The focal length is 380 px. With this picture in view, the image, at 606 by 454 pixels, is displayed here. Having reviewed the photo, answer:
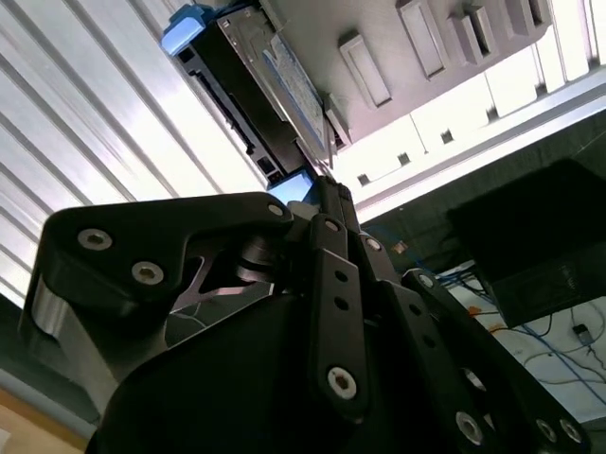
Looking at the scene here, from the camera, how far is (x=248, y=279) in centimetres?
11.2

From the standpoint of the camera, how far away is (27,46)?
0.28 meters

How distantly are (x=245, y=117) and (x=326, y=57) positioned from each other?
153 mm

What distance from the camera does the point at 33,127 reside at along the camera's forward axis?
0.32m

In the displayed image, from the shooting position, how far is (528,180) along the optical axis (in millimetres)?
1201

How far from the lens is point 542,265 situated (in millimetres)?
971

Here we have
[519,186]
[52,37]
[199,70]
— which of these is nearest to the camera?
[199,70]

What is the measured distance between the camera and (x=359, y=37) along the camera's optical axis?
263 mm

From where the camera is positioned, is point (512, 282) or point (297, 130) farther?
point (512, 282)

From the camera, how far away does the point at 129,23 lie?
0.28 metres

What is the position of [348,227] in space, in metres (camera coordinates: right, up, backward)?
(0.016, -0.001, -0.128)

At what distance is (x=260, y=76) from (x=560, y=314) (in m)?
1.68

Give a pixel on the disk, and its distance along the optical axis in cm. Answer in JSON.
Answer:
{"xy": [276, 85], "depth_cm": 17.1}

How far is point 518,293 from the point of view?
1.03 metres

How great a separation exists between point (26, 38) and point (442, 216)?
124.3cm

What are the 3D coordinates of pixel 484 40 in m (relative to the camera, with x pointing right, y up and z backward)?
(0.124, 0.126, -0.253)

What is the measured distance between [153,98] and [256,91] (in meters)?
0.19

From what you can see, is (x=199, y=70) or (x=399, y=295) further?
(x=199, y=70)
